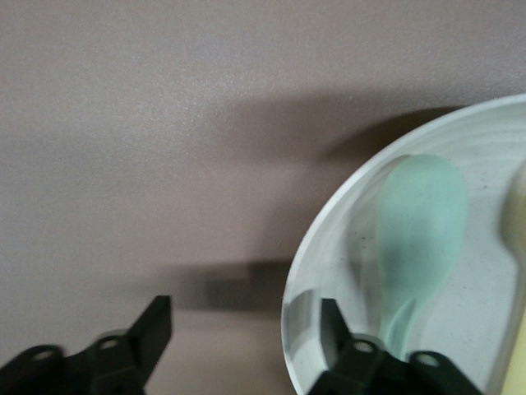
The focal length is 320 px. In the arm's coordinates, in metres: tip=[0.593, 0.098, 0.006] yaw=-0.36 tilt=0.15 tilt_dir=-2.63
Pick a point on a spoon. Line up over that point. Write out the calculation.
Spoon: at (422, 205)
Spot straight below the gripper: (248, 310)
Gap right in the image: about 0.081 m
Gap up in the image: about 0.064 m
Image right, in the arm's axes = (cos(yaw), sin(yaw)) = (cos(-0.36), sin(-0.36)) = (0.936, -0.352)
Image up, in the arm's axes = (-sin(yaw), cos(yaw)) = (0.352, 0.936)
Move = gap right * image right + gap up * image up = 0.081 * (0.936, -0.352) + 0.064 * (0.352, 0.936) = (0.098, 0.031) m
Target = tip + move = (0.593, 0.098) + (0.098, 0.031) = (0.691, 0.129) m
Distance to move = sqrt(0.098^2 + 0.031^2) = 0.103 m
Lined up before the move (within 0.02 m)? 0.103 >= 0.02, so no
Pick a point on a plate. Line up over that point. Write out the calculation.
Plate: at (463, 324)
Spot straight below the gripper: (248, 310)
Gap right in the image: about 0.112 m
Gap up in the image: about -0.004 m
Image right, in the arm's axes = (cos(yaw), sin(yaw)) = (cos(-0.36), sin(-0.36)) = (0.936, -0.352)
Image up, in the arm's axes = (-sin(yaw), cos(yaw)) = (0.352, 0.936)
Move = gap right * image right + gap up * image up = 0.112 * (0.936, -0.352) + (-0.004) * (0.352, 0.936) = (0.103, -0.043) m
Target = tip + move = (0.593, 0.098) + (0.103, -0.043) = (0.696, 0.055) m
Distance to move = sqrt(0.103^2 + (-0.043)^2) = 0.112 m
Lined up before the move (within 0.02 m)? 0.112 >= 0.02, so no
